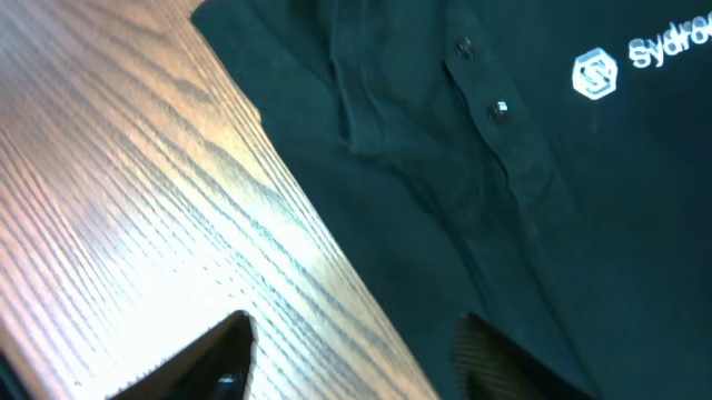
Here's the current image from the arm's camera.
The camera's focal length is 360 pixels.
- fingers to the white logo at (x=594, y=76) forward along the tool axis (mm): 129
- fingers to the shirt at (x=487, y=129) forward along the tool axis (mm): 120
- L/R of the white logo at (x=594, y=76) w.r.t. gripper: right
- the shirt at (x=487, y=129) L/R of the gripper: right
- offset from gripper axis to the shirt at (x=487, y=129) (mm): right by 72 and up by 25
